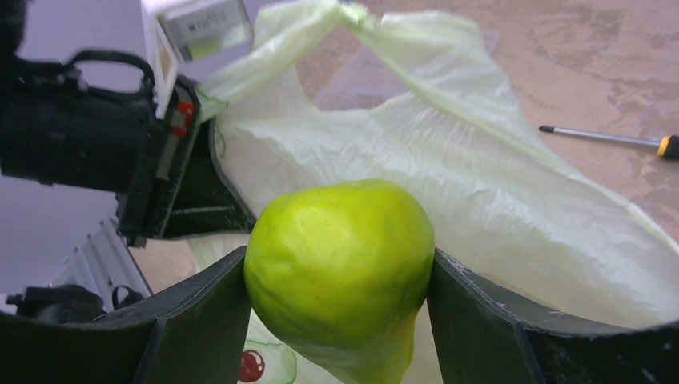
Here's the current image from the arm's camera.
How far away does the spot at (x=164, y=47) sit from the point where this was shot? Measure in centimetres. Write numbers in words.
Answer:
seventeen centimetres
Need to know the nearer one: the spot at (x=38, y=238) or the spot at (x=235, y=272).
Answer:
the spot at (x=235, y=272)
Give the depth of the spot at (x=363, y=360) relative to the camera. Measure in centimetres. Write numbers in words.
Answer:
twelve centimetres
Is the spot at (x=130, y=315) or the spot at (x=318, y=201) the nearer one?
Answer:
the spot at (x=130, y=315)
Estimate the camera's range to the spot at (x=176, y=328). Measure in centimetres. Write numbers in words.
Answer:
eight centimetres
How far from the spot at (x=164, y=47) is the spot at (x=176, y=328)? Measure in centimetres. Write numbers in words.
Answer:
fifteen centimetres
